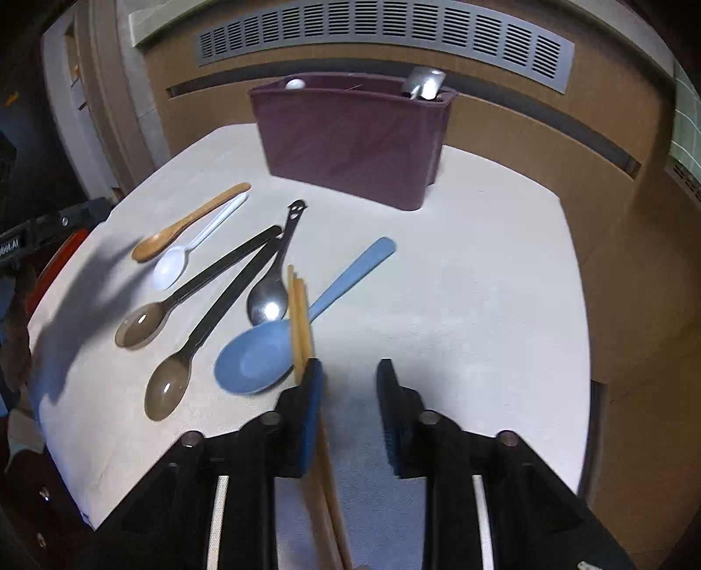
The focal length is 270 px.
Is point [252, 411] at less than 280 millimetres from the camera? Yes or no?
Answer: yes
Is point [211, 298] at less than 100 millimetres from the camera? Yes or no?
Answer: no
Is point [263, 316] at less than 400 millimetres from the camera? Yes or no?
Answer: yes
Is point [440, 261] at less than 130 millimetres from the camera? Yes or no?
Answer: no
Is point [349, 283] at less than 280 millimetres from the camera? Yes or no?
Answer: yes
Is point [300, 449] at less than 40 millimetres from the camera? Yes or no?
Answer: no
